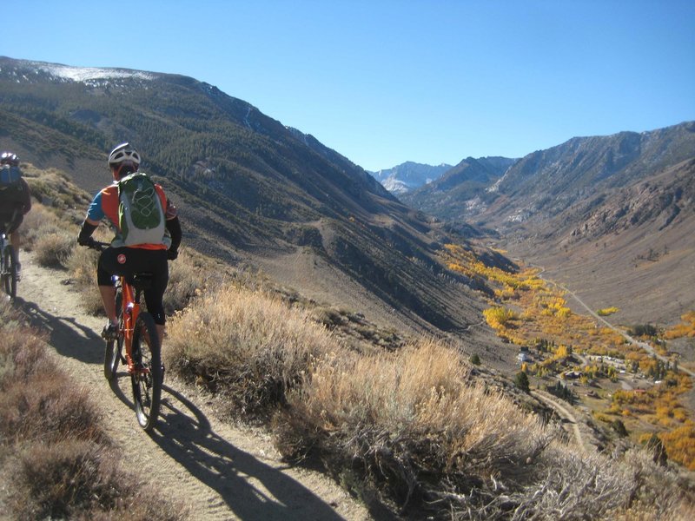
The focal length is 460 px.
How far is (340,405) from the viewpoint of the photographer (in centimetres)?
369

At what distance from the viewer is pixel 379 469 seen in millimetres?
3514

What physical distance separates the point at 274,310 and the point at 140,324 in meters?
1.70

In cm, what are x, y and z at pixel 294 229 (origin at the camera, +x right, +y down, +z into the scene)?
(-884, -519, 7781)

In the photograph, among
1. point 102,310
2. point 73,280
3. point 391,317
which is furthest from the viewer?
point 391,317

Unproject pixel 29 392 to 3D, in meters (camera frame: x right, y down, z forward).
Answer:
(-2.32, 0.96, 3.38)

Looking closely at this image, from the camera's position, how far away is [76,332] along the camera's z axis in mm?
6082

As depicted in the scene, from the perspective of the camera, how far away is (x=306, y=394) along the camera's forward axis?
4.16m

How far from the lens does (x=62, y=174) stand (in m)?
34.7

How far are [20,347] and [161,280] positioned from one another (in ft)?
5.34

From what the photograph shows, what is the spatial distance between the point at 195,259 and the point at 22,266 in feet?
26.4

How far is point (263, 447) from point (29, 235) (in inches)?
381

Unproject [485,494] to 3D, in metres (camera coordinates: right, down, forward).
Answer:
(0.94, 1.59, 3.14)

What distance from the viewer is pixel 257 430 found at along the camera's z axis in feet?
13.9

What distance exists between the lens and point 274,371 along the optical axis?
14.8 ft

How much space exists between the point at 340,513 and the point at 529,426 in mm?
1687

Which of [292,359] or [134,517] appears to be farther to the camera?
[292,359]

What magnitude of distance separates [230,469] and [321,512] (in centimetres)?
81

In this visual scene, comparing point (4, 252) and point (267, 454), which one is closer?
point (267, 454)

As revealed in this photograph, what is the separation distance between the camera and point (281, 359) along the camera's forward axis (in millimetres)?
4645

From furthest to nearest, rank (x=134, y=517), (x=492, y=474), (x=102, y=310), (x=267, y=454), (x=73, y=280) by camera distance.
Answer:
(x=73, y=280) > (x=102, y=310) > (x=267, y=454) > (x=492, y=474) > (x=134, y=517)

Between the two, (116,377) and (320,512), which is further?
(116,377)

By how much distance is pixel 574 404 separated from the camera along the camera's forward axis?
1903 inches
